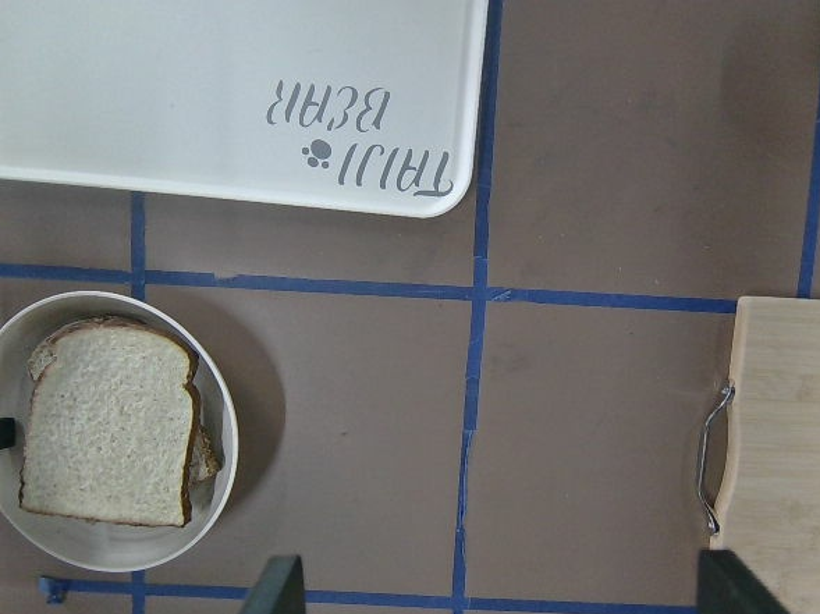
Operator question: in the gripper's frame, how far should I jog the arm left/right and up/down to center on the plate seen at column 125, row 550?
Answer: Left: 25.0 cm, down: 13.0 cm
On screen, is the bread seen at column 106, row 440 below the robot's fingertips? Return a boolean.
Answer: False
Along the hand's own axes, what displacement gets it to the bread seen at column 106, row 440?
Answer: Left: 25.2 cm, down: 4.3 cm, forward: 28.9 cm
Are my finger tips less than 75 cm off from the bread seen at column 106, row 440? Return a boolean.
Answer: True
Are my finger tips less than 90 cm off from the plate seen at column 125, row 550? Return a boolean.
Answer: True
